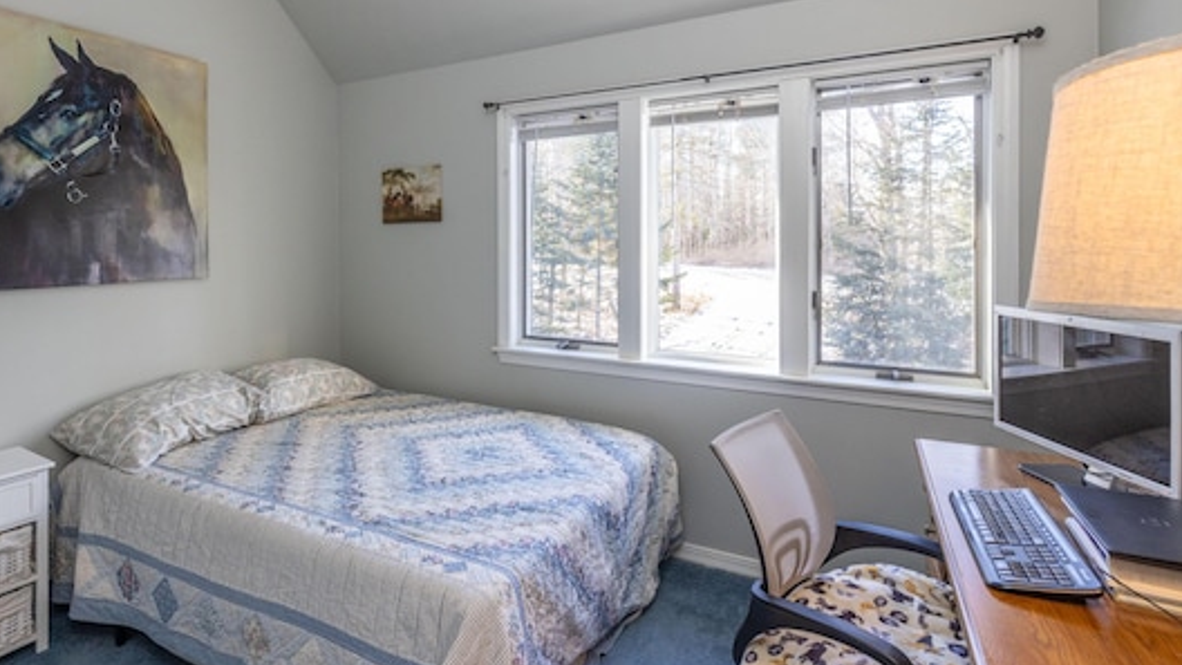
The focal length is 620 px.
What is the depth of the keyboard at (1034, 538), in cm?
116.0
